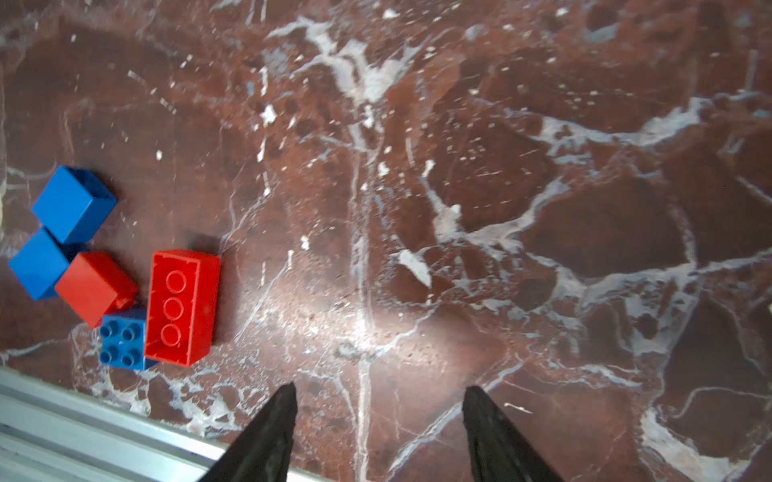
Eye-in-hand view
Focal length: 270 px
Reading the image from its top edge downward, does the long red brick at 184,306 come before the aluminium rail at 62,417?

Yes.

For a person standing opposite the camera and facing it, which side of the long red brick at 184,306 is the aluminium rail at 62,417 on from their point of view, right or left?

Right.

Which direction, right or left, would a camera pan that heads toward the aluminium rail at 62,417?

Left.

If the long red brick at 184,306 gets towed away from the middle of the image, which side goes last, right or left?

Right.

